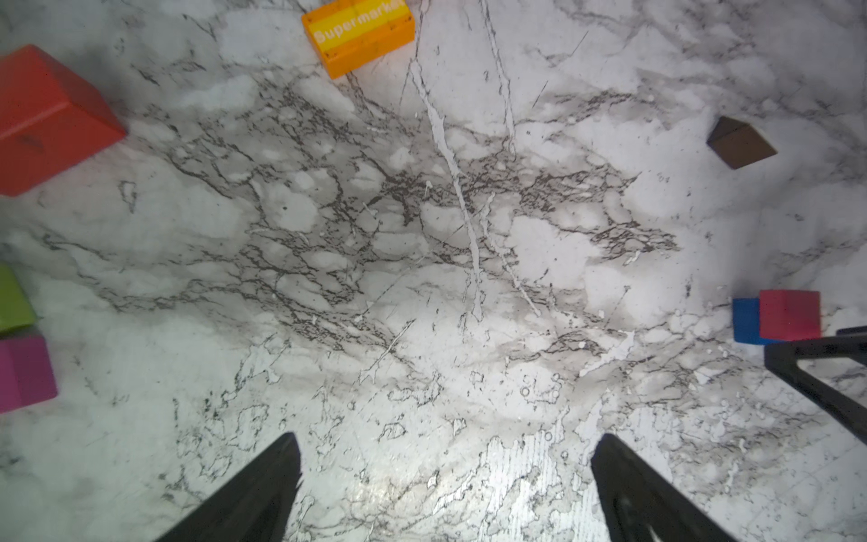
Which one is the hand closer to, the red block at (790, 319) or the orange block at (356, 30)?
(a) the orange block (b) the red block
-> (a)
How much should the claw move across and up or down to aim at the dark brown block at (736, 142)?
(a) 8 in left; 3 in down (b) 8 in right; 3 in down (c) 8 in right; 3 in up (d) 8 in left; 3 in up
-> (c)
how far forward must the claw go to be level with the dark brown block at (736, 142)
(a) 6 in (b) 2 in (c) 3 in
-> (a)
